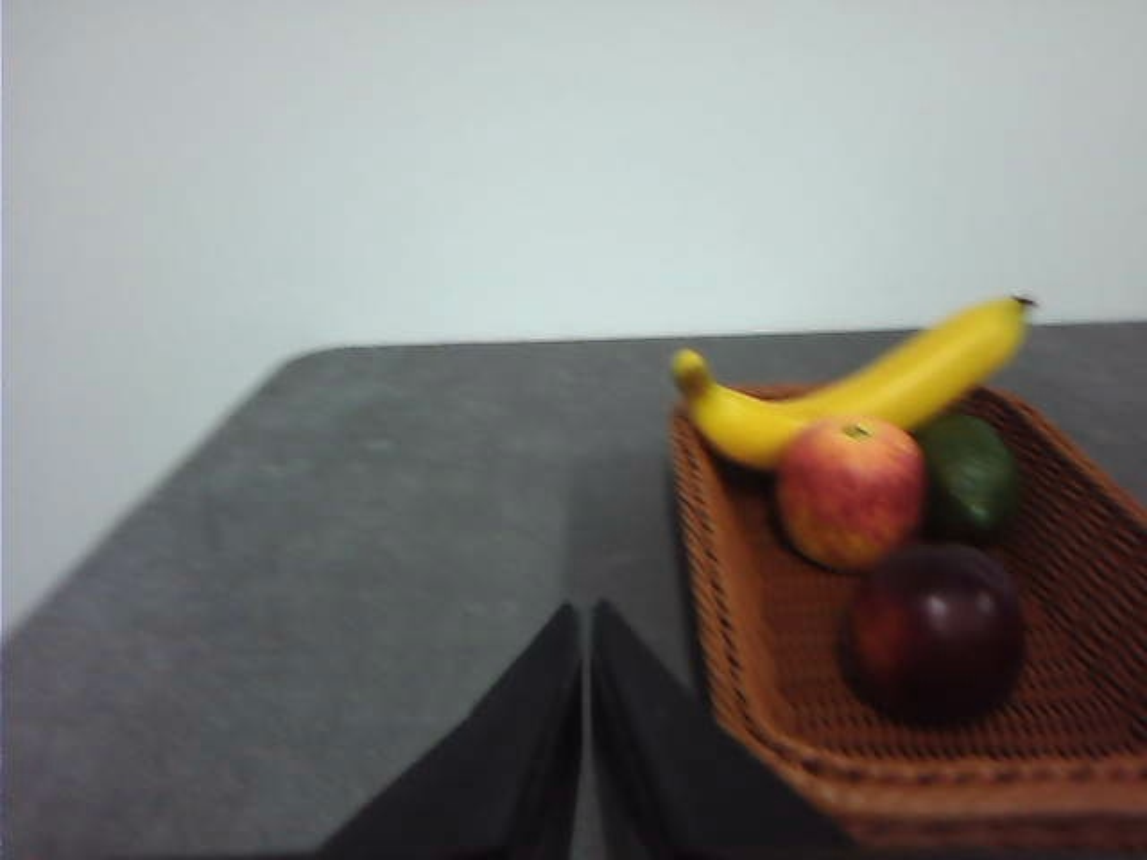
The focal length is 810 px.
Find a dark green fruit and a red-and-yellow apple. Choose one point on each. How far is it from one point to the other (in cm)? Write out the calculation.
Dark green fruit: pixel (968, 473), depth ≈ 39.2 cm
Red-and-yellow apple: pixel (852, 488), depth ≈ 36.9 cm
Offset across the image ≈ 6.3 cm
Depth offset = 39.2 - 36.9 = 2.3 cm
Straight-line distance = √(offset across the image² + depth offset²) = √(6.3² + 2.3²) = 6.7 cm
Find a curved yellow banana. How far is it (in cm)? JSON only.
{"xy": [859, 386], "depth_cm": 44.1}
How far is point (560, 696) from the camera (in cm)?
9.3
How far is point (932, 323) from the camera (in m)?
0.76
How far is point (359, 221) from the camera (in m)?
0.70
